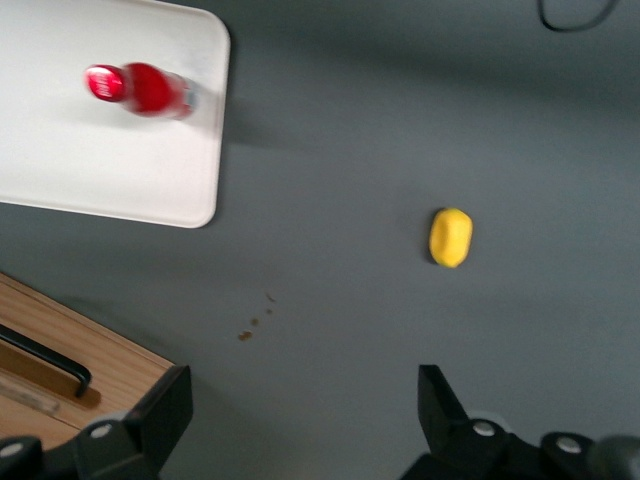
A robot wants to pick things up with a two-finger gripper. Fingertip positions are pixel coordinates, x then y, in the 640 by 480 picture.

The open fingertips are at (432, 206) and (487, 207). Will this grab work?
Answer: No

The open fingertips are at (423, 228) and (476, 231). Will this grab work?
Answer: Yes

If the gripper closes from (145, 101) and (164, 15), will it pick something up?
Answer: No

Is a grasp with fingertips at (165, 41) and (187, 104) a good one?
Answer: No

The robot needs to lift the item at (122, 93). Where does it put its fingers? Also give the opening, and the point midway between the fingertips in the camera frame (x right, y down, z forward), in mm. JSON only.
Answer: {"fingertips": [[130, 119], [136, 54]], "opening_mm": 55, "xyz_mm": [-168, -135, 336]}

